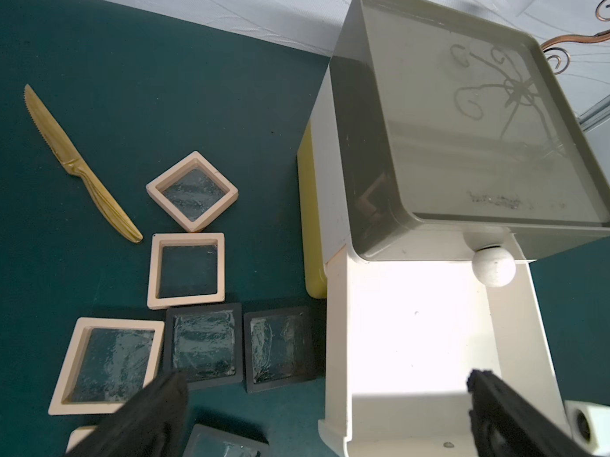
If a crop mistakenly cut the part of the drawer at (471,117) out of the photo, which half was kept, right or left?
Left
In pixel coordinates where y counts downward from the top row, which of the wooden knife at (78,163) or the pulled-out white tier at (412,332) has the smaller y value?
The wooden knife
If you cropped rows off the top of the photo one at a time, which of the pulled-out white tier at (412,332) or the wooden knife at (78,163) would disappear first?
The wooden knife
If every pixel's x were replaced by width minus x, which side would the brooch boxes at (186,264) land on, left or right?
Right
